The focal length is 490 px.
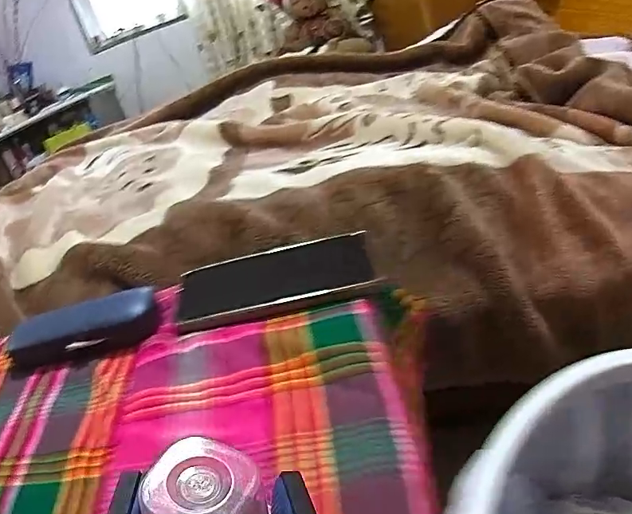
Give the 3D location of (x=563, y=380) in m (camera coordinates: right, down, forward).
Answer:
(0.135, 0.056, 0.233)

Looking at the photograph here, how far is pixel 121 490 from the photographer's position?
93 mm

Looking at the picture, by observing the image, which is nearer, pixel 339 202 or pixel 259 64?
pixel 339 202

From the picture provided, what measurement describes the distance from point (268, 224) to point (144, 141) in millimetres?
962

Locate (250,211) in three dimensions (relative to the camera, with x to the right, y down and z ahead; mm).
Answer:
(-76, -54, 584)

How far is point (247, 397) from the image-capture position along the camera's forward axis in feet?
0.91

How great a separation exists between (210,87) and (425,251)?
1138 mm

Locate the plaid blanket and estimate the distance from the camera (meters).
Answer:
[201, 380], 0.299 meters

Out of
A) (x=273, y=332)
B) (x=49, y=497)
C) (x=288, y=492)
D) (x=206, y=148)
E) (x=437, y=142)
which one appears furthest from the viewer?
(x=206, y=148)

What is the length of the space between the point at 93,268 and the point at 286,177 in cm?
30.6

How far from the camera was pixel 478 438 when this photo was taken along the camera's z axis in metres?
0.55

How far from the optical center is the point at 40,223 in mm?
875

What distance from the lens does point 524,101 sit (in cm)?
92.5

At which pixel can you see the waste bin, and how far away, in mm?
[614, 380], 236 mm

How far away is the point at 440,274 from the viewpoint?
545mm

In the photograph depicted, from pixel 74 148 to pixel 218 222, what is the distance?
1273 millimetres

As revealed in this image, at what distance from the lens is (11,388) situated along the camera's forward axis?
1.110 ft

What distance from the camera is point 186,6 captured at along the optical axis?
7.570ft

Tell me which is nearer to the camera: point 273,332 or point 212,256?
point 273,332
